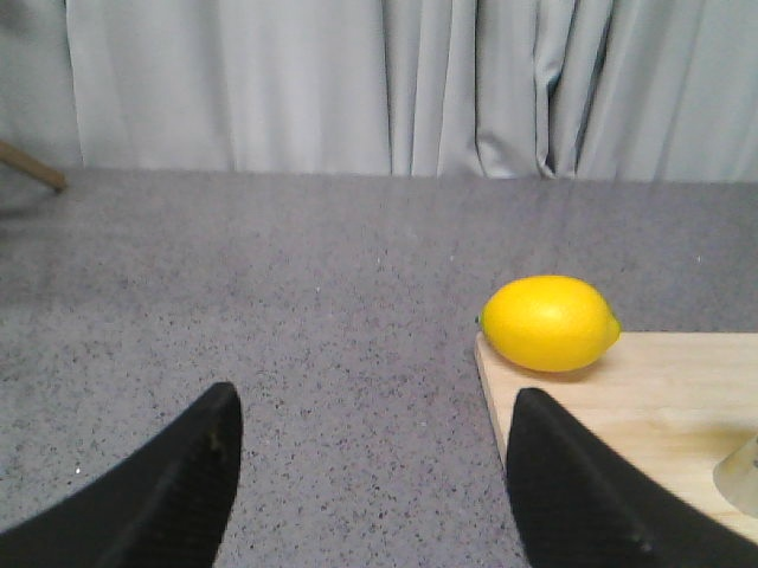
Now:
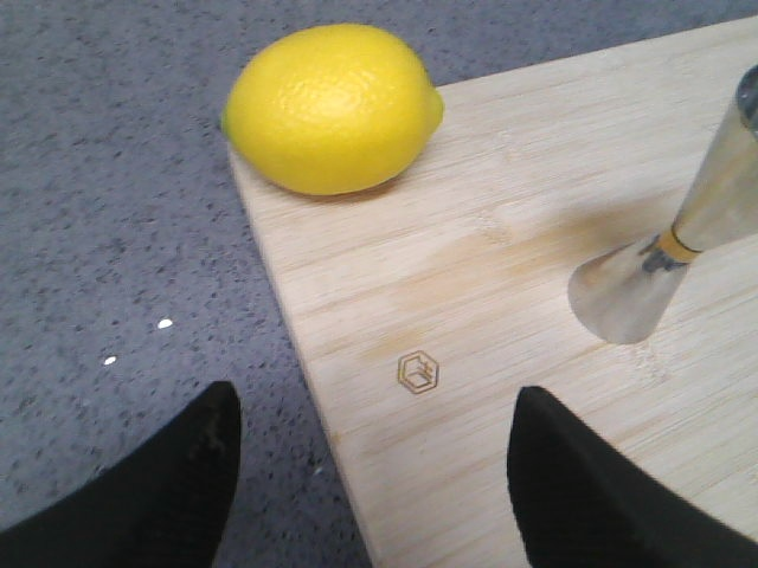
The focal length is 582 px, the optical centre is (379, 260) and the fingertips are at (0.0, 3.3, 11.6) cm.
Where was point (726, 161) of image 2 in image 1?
out of view
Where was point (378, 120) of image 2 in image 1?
[574, 323]
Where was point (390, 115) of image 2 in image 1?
[582, 322]
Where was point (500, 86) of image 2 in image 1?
[671, 339]
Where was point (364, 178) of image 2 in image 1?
[562, 362]
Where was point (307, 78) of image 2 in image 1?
[535, 295]
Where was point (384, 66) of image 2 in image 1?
[581, 295]
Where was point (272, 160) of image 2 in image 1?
[507, 337]
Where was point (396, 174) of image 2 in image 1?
[584, 366]
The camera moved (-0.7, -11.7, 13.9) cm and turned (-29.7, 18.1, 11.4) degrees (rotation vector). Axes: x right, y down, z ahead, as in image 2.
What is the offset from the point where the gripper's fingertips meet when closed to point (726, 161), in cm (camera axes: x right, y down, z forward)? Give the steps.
In image 1: out of view, so can't triangulate
Depth ≈ 17.0 cm
Right of the camera ≈ 10.0 cm
Down from the camera ≈ -2.8 cm
From the fingertips = (right, down, depth) - fingertips = (10.0, -2.8, 17.0) - (0.0, 3.3, 11.6) = (10.0, -6.1, 5.4) cm
Between the fingers? no
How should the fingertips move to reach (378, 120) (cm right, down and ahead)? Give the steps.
In image 1: (574, 323)
Lens distortion: small
With the camera's turn undone = (574, 323) rotated by (29.7, -18.1, -11.4) degrees = (366, -13)
Disparity in y = -13 - 120 = -133 px
Pixels from centre = -13 - 260 = -273 px
Depth = (focal length · move down - pixels from centre · move ahead) / disparity = (582 · (-11.7) - (-273) · 13.9) / (-133) = (-6809.4 - (-3794.7)) / (-133) = -3014.7 / (-133) = 22.7 cm
Right of the camera = (x - centre x) · depth / focal length = (378 - 379) · 22.7 / 582 = 0.0 cm
Down from the camera = (y - centre y) · depth / focal length = (120 - 260) · 22.7 / 582 = -5.5 cm
From the fingertips = (right, down, depth) - fingertips = (0.0, -5.5, 22.7) - (0.0, 3.3, 11.6) = (0.0, -8.8, 11.1) cm
Between the fingers? no
